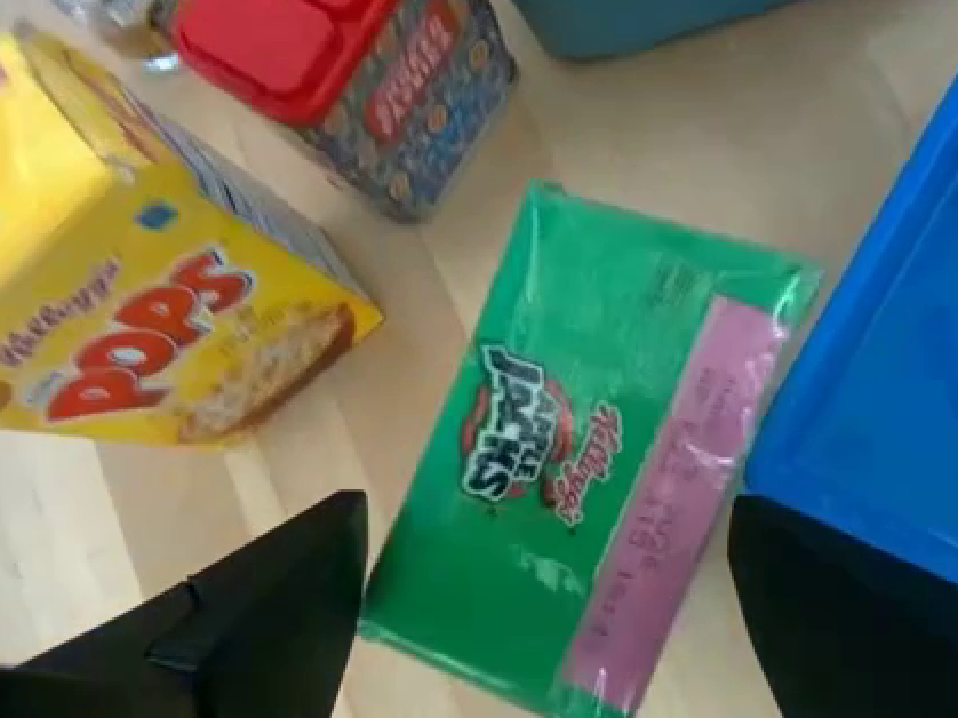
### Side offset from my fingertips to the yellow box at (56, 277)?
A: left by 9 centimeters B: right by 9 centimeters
A

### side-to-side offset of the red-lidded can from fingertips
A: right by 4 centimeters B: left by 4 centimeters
B

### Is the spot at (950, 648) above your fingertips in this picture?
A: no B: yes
A

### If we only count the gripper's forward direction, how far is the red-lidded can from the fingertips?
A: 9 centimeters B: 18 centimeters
A

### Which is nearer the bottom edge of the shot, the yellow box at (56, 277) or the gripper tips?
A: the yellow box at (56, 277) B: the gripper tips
B

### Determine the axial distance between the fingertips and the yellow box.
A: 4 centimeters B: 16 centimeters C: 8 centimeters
A

